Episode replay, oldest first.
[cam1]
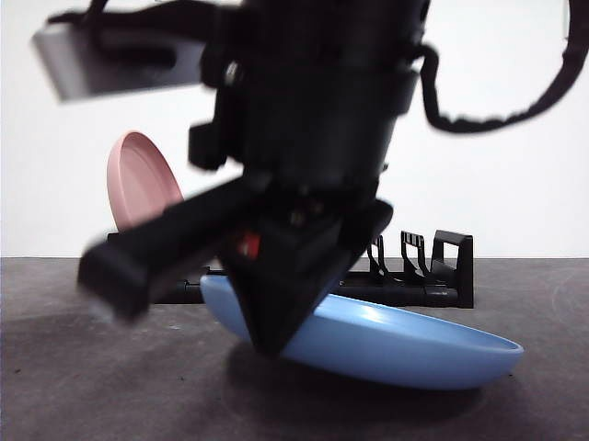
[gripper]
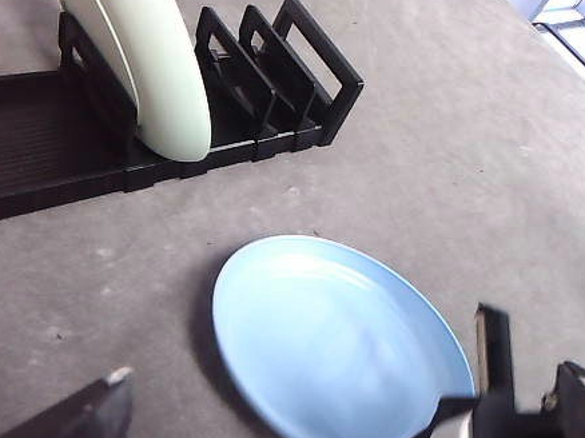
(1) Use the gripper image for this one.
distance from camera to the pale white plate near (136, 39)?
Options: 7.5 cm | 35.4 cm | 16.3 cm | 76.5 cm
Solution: 35.4 cm
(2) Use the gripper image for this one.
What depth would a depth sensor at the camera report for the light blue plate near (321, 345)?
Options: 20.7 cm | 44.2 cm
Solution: 44.2 cm
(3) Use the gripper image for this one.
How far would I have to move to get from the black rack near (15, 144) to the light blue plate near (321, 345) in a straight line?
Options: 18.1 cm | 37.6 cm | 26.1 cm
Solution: 26.1 cm
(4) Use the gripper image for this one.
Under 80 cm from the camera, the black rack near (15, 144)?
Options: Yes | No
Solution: Yes
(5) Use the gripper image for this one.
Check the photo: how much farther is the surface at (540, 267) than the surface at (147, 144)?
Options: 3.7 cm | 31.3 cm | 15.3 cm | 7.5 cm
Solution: 15.3 cm
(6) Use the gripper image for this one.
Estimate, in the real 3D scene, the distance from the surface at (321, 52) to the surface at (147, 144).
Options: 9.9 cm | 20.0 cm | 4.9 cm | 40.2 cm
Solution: 20.0 cm
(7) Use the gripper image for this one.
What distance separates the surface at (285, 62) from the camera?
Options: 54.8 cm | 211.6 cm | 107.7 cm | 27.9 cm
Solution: 54.8 cm
